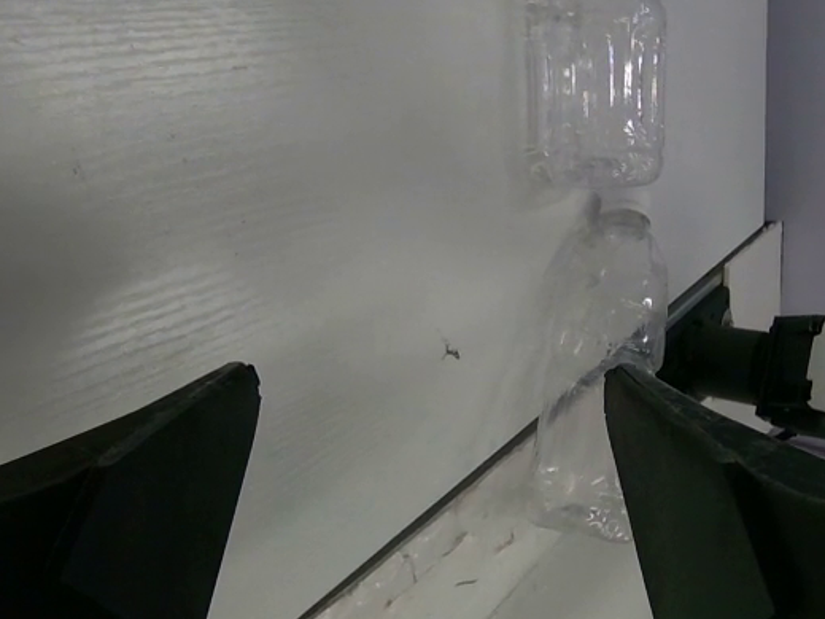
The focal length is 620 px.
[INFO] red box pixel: No red box in this image.
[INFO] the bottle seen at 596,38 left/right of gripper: right
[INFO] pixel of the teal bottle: Not in this picture.
